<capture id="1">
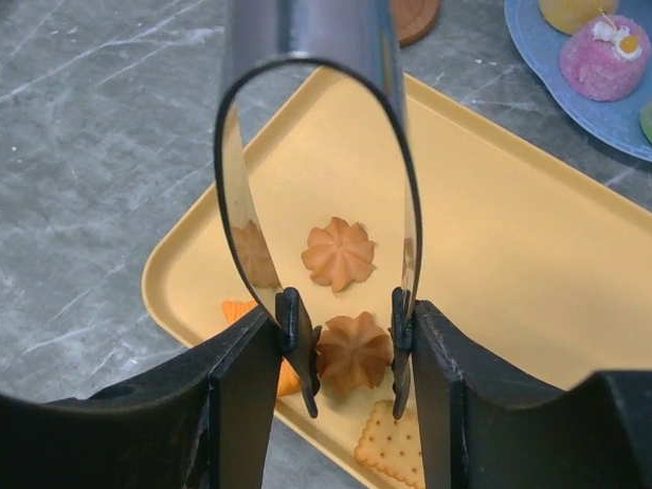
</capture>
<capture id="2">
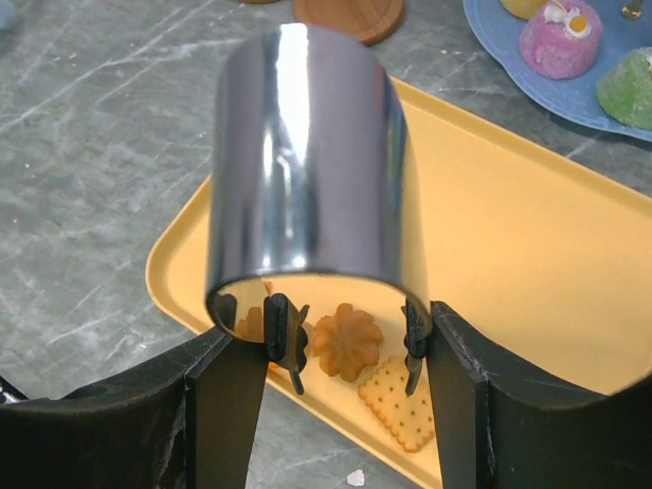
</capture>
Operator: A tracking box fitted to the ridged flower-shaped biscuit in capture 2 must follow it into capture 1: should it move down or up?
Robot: up
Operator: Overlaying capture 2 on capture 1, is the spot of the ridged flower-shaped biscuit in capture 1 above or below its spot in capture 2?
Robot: above
